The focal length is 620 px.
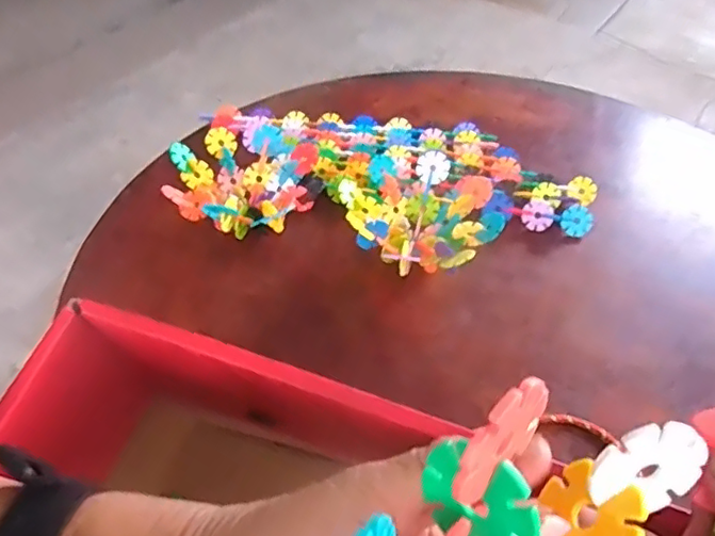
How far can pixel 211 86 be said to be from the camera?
173.3 cm

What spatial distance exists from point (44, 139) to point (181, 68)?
42.9 cm

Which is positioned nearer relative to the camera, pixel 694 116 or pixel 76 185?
pixel 76 185

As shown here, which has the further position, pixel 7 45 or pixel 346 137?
pixel 7 45

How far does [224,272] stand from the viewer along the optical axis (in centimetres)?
59.5

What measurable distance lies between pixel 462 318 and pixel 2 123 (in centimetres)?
144.7

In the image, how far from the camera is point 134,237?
0.614 metres

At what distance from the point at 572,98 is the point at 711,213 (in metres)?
0.238

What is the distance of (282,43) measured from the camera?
187.1cm

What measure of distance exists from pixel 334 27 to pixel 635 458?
6.414ft

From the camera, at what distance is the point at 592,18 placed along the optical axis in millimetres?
2013

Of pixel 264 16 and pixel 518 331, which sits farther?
pixel 264 16

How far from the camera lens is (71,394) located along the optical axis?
29.2 cm

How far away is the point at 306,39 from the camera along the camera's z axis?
1.891 metres

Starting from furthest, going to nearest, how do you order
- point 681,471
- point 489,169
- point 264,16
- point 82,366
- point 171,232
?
point 264,16 > point 489,169 > point 171,232 > point 82,366 > point 681,471

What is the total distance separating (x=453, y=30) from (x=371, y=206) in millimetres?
1506

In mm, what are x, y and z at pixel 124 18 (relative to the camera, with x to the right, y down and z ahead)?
(-712, -760, 1909)

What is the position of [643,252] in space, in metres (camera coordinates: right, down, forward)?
(0.287, -0.016, 0.628)

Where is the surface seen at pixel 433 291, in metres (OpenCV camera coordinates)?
(0.070, 0.022, 0.578)

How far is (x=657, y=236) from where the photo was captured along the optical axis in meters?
0.645

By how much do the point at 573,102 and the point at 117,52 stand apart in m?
1.408

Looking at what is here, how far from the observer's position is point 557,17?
6.527 ft

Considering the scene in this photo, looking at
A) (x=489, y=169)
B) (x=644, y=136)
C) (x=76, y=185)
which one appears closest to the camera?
(x=489, y=169)
